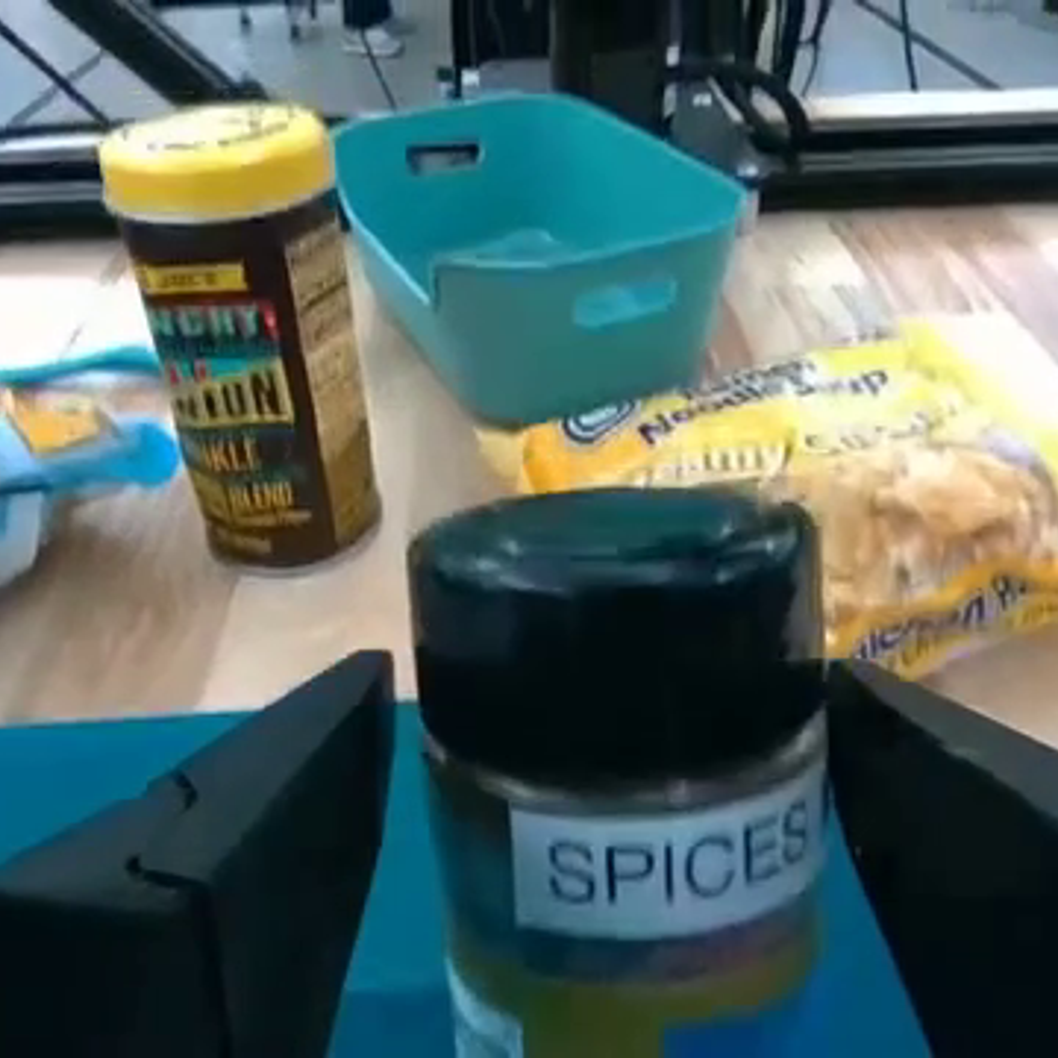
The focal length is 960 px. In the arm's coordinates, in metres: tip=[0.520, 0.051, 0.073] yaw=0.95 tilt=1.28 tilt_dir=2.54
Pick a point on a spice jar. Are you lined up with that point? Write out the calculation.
Spice jar: at (609, 733)
Where the gripper would land if lowered straight down: (614, 695)
Gap right in the image ~ -0.002 m
Gap up in the image ~ -0.023 m
Image right, in the arm's axes = (cos(yaw), sin(yaw)) = (cos(0.95), sin(0.95)) = (0.582, 0.813)
Image up, in the arm's axes = (-sin(yaw), cos(yaw)) = (-0.813, 0.582)
Move = gap right * image right + gap up * image up = -0.002 * (0.582, 0.813) + (-0.023) * (-0.813, 0.582) = (0.018, -0.015) m
Goal = tip + move = (0.520, 0.051) + (0.018, -0.015) = (0.538, 0.036) m
Distance to move = sqrt(0.018**2 + (-0.015)**2) = 0.023 m
Lined up (within 0.02 m)? 0.023 >= 0.02, so no
